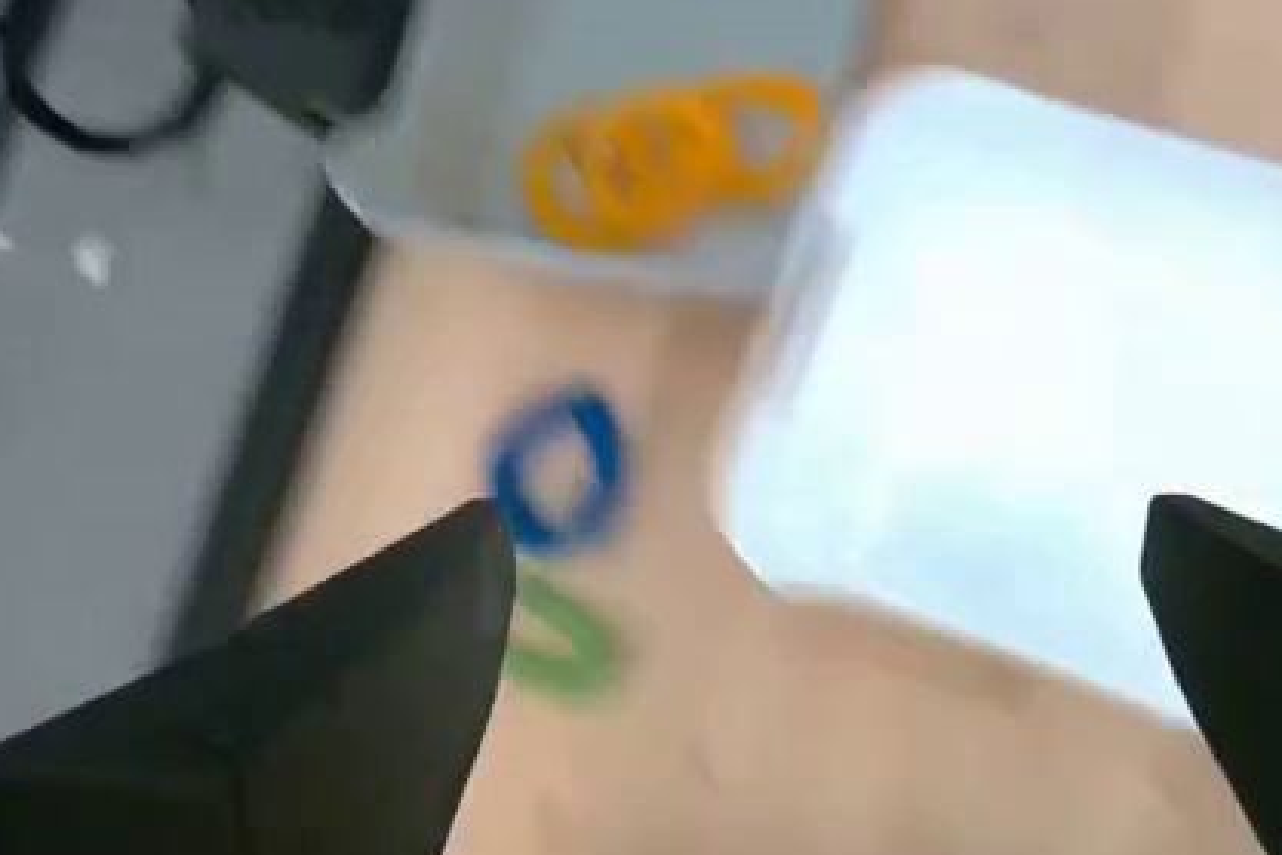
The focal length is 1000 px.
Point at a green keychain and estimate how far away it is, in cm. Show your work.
Location: (551, 641)
Opposite edges: (556, 697), (573, 597)
Span in the image = √((573 − 556)² + (697 − 597)²) = 101 px
Actual span ≈ 3.1 cm
Depth = focal length × actual span ÷ span in the image = 1000 × 3.1 ÷ 101 = 30.7 cm
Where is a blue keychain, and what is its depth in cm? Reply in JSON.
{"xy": [557, 469], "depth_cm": 32.7}
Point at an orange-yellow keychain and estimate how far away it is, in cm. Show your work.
Location: (665, 149)
Opposite edges: (519, 191), (819, 136)
Span in the image = √((819 − 519)² + (191 − 136)²) = 305 px
Actual span ≈ 10.4 cm
Depth = focal length × actual span ÷ span in the image = 1000 × 10.4 ÷ 305 = 34.1 cm
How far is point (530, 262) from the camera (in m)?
0.341
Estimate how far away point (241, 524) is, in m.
0.333
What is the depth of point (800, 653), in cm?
30.7
